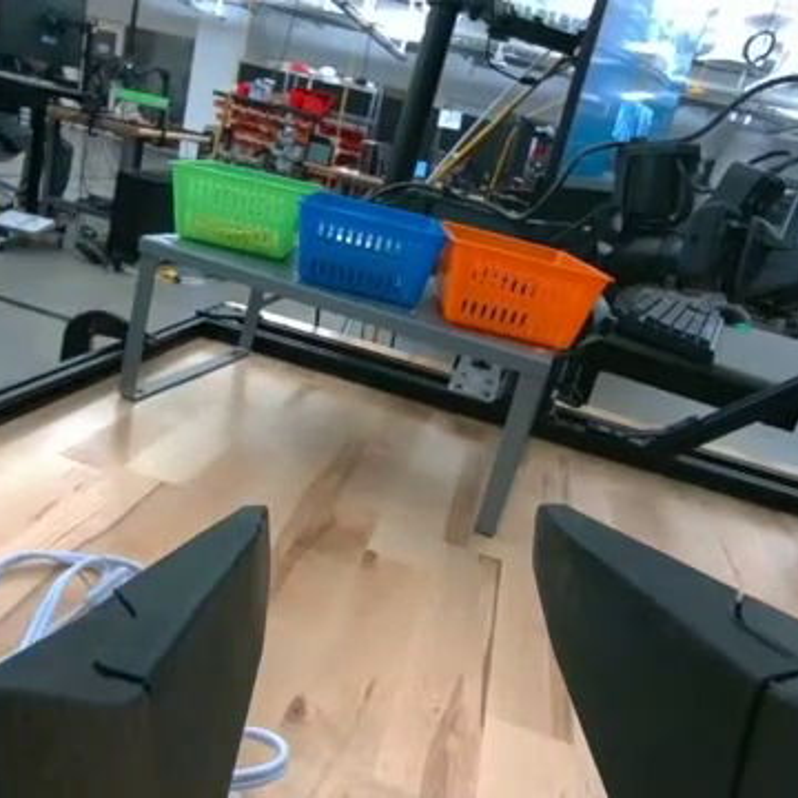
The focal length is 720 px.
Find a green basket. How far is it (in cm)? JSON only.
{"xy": [236, 202], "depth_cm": 56.4}
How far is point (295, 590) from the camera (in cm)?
40.6
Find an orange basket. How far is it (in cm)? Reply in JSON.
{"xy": [522, 289], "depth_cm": 50.0}
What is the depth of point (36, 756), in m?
0.040
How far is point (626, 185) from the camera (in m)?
0.661
